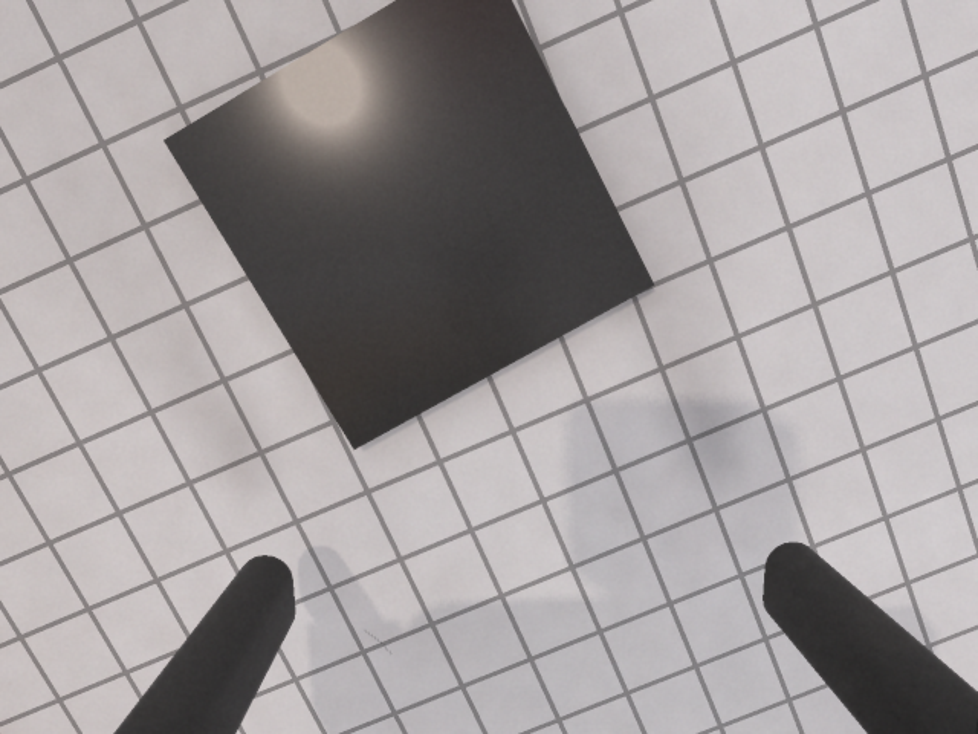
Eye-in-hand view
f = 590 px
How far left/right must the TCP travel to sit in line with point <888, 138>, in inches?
3 in right.
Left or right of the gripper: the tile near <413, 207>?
Left.
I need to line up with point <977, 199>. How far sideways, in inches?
4 in right.
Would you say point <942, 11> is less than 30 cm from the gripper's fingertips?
Yep.
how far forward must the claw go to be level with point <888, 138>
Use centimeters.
Approximately 2 cm.
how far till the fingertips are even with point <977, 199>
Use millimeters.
Approximately 22 mm.
